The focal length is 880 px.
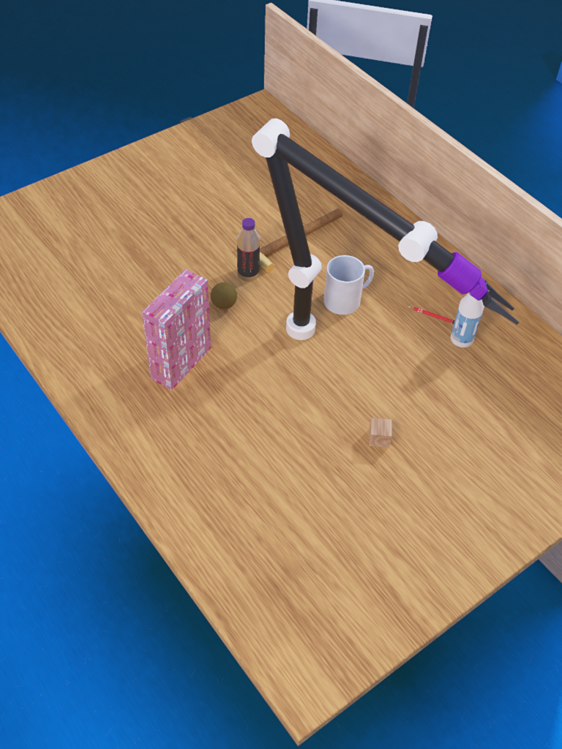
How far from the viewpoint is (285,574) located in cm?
171.0

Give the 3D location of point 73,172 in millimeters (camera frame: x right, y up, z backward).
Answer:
(-568, 552, -2422)

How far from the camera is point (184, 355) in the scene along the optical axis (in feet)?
6.383

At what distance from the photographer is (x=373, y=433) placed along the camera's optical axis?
1867 mm

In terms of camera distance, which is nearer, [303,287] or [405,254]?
[405,254]

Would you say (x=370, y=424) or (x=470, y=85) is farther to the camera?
(x=470, y=85)

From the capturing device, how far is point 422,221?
5.355 feet

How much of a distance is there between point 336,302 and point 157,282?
17.58 inches

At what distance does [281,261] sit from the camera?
223.6 cm

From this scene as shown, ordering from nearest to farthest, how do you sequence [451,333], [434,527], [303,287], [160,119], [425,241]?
[425,241], [434,527], [303,287], [451,333], [160,119]

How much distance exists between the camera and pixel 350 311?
2.127m

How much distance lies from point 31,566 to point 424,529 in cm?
134.2

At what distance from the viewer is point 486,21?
4542mm

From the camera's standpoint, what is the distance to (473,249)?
2246 millimetres

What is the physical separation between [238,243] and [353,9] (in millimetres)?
1326

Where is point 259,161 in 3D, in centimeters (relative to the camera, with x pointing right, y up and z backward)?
(-6.0, 59.8, -247.8)

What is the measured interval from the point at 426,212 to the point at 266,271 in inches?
18.53
